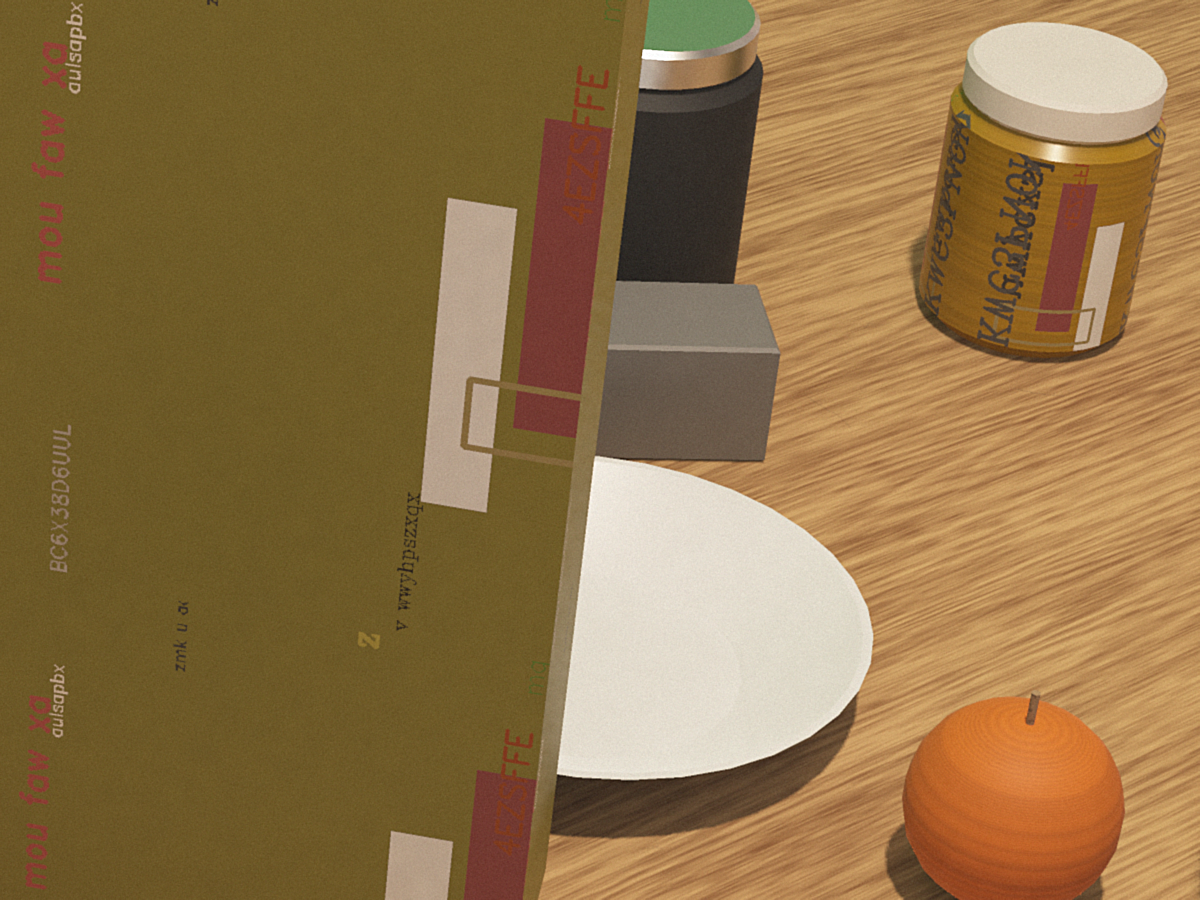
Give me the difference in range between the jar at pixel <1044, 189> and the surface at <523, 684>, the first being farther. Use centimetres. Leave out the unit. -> 34
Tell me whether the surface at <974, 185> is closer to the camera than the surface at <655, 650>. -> No
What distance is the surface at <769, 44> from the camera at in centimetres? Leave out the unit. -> 145
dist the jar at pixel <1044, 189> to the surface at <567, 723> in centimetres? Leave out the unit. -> 30
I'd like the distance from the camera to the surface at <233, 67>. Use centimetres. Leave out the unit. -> 79
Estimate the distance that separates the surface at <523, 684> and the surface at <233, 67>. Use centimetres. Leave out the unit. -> 18
